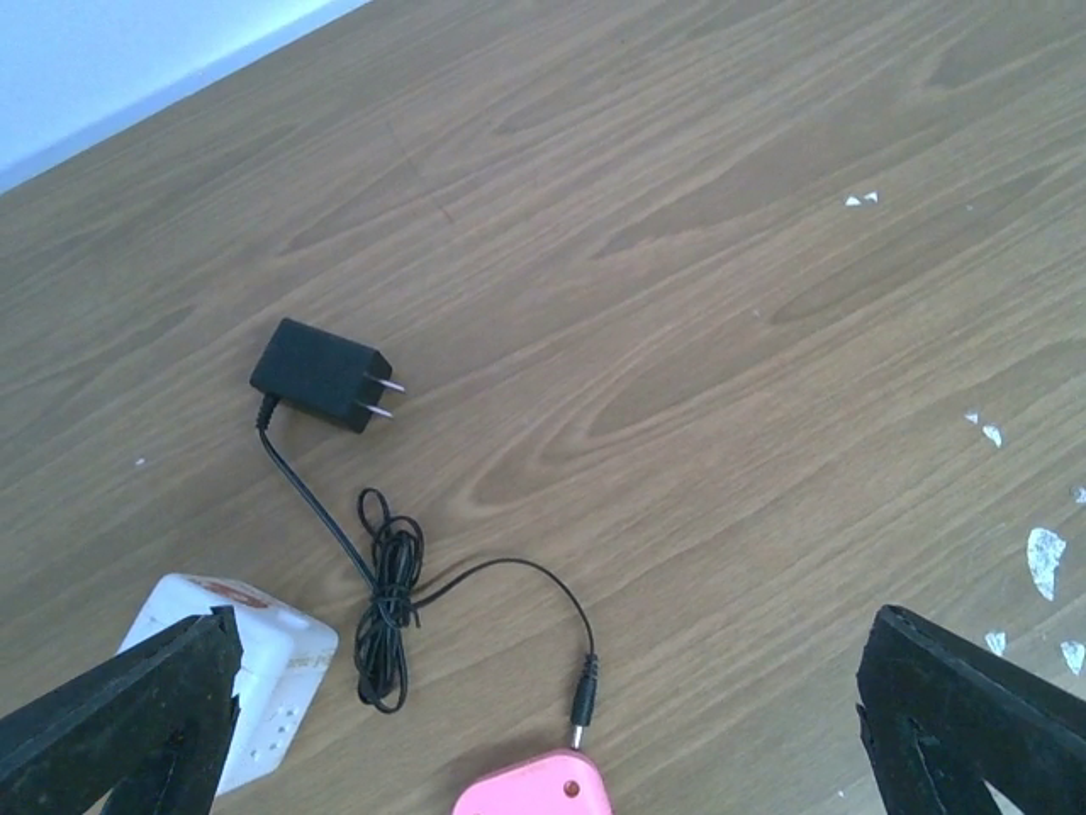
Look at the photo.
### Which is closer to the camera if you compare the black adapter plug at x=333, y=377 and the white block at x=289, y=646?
the white block

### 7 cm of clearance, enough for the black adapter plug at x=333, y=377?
yes

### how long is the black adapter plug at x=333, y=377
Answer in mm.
54 mm

